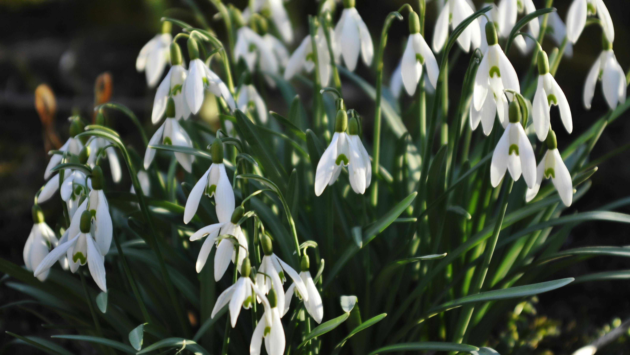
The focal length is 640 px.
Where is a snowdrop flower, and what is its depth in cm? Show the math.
Pixel: (492, 85)
Opposite edges: (486, 135), (492, 22)
Size in the image = sqrt((492 - 486)**2 + (135 - 22)**2) = 113 px
Real size ~ 3.3 cm
Distance = focal length * real size / size in the image = 640 * 3.3 / 113 = 18.7 cm
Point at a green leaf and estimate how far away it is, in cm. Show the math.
Pixel: (325, 328)
Opposite edges: (297, 345), (349, 313)
Size in the image = sqrt((349 - 297)**2 + (345 - 313)**2) = 61 px
Real size ~ 1.9 cm
Distance = focal length * real size / size in the image = 640 * 1.9 / 61 = 19.9 cm
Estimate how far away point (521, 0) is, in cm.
22.7
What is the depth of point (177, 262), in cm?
24.3
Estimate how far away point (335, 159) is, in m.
0.189
